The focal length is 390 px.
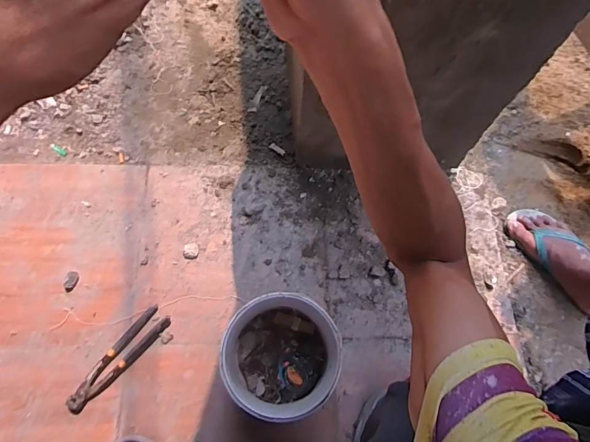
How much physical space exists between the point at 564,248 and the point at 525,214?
0.385ft

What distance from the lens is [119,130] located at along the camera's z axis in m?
0.919

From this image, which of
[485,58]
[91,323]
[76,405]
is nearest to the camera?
[485,58]

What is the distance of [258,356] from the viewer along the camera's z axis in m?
0.762

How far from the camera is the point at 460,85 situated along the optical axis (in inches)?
26.15

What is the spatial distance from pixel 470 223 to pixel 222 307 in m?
0.589

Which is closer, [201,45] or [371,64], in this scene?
[371,64]

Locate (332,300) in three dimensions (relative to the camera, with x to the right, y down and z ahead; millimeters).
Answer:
(79, 166, 817)

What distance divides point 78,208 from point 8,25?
2.678 ft

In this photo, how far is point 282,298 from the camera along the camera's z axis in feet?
2.038

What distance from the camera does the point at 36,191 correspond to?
865 millimetres

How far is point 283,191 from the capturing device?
2.954 ft

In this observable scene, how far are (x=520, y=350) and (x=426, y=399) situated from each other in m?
0.670

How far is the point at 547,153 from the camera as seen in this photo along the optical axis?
102.1cm

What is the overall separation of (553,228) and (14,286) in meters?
1.173

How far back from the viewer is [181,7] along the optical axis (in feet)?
3.172

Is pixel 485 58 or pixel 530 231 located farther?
pixel 530 231

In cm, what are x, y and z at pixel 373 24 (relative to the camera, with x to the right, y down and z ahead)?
(4.0, -10.1, 20.0)

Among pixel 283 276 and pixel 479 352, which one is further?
pixel 283 276

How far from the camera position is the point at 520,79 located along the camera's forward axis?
0.661 metres

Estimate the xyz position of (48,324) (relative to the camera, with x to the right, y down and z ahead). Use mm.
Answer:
(-481, 203, 765)

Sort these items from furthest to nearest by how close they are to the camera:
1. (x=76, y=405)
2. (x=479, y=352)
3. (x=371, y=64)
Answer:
1. (x=76, y=405)
2. (x=479, y=352)
3. (x=371, y=64)

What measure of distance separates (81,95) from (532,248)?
43.42 inches
